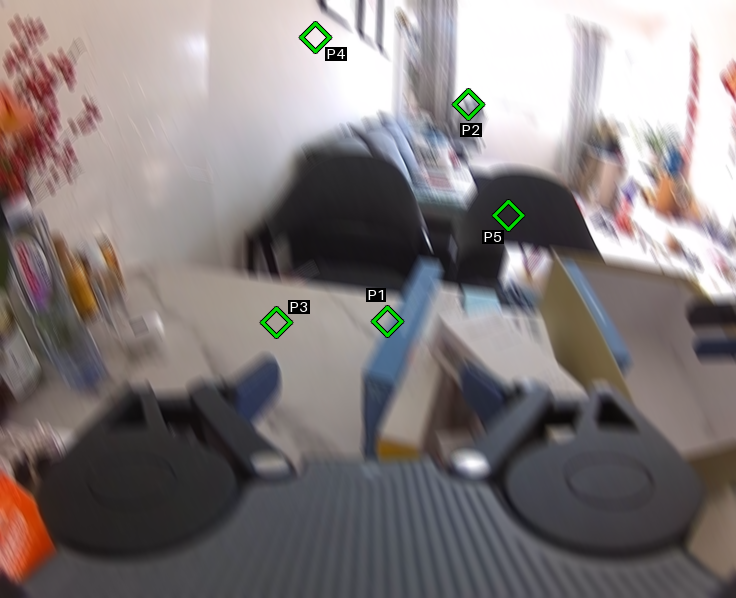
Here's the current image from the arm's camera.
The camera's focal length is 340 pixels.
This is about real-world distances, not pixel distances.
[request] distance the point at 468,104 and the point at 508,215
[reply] 139.7 inches.
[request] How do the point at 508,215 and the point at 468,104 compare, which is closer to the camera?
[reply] The point at 508,215.
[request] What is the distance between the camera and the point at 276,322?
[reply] 16.4 inches.
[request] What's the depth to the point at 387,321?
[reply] 16.8 inches.
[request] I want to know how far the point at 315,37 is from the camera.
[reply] 43.7 inches.
